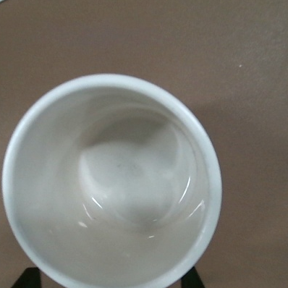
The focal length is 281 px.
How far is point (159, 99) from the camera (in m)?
0.107
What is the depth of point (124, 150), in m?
0.198
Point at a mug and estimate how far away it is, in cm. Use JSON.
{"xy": [114, 185], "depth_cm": 20.1}
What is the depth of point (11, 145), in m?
0.125
